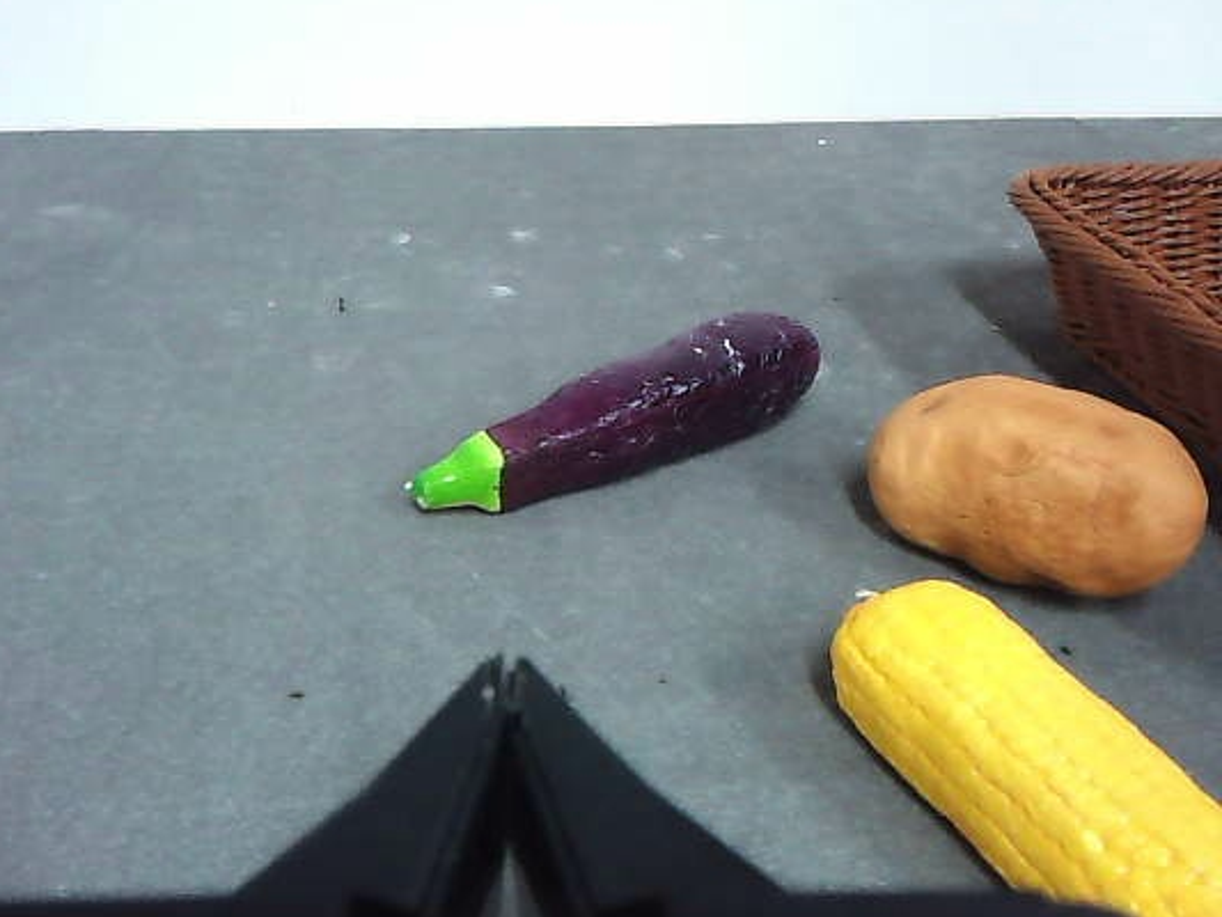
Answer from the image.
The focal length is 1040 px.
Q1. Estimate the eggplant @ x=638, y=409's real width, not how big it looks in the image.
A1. I'd say 39 mm.

